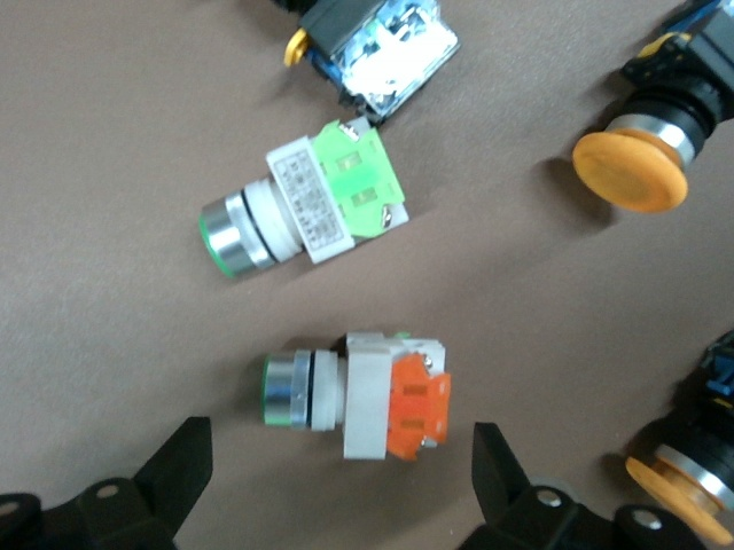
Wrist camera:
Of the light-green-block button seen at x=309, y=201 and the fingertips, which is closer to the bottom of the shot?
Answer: the fingertips
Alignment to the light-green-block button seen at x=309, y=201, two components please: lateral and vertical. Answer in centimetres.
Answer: 0.8 left / 8.8 up
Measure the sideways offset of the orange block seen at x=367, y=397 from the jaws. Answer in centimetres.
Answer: 0.9 right
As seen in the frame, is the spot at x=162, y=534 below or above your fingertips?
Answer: below
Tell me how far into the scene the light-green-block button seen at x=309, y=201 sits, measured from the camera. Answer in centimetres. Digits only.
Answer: 13.4
